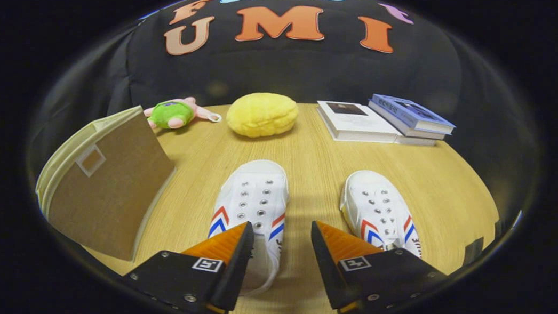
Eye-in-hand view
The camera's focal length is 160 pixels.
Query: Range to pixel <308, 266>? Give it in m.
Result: 0.144 metres
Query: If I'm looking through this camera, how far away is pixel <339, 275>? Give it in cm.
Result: 6.4 centimetres
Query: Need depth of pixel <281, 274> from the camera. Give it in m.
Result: 0.138 metres
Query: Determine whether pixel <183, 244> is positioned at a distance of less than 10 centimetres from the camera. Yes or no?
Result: no
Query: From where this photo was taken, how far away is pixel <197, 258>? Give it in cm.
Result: 7.1 centimetres
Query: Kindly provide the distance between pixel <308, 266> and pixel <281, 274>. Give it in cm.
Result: 3.0 centimetres
